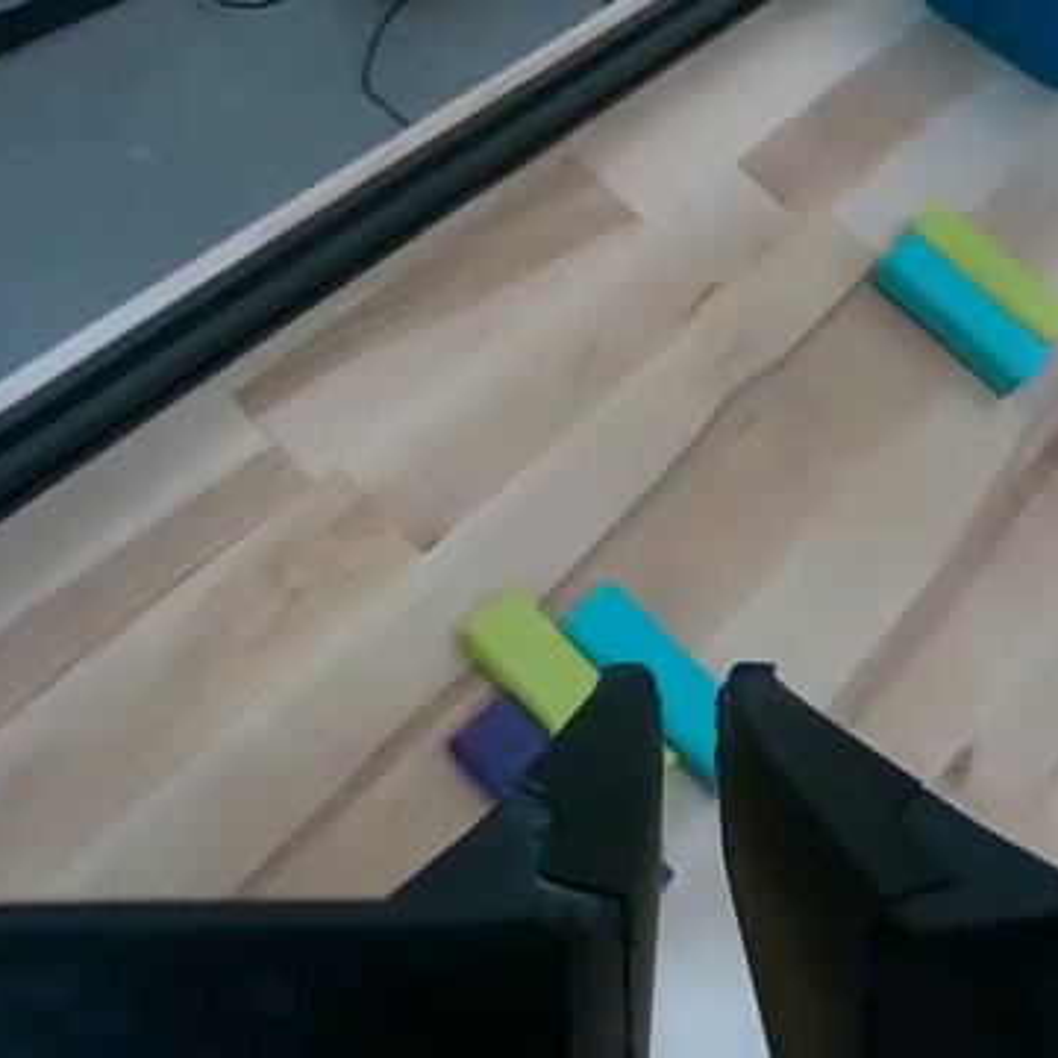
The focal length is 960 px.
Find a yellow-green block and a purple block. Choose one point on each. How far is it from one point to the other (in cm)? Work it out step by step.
Yellow-green block: pixel (1012, 283), depth ~ 39.4 cm
Purple block: pixel (501, 739), depth ~ 28.8 cm
Difference across the image ~ 26.1 cm
Depth difference = 39.4 - 28.8 = 10.6 cm
Distance = sqrt(difference across the image**2 + depth difference**2) = sqrt(26.1**2 + 10.6**2) = 28.2 cm
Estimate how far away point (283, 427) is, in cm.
32.5
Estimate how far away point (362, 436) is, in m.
0.330
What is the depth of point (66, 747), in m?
0.277
